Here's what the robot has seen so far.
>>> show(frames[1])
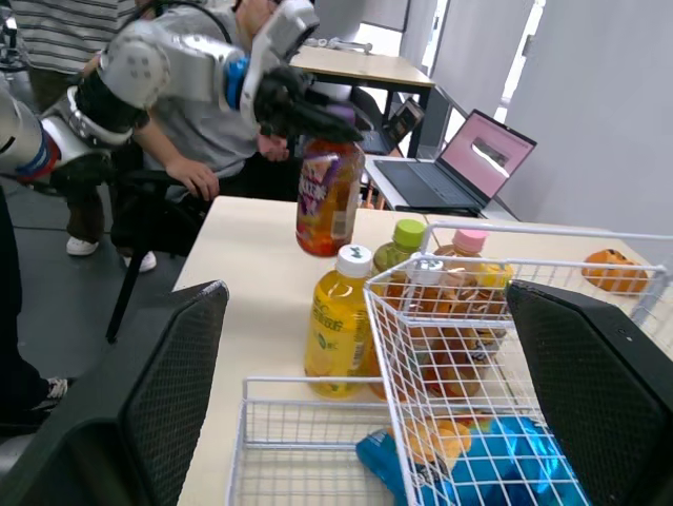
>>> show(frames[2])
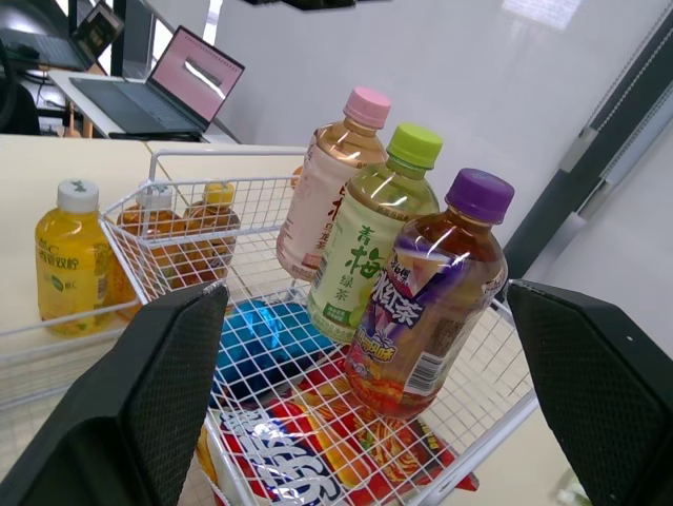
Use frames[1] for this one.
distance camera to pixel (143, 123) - 420 millimetres.
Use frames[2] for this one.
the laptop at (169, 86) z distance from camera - 1221 millimetres.
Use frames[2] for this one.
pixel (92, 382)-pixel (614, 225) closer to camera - Pixel (92, 382).
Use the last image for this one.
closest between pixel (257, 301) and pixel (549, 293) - Pixel (549, 293).
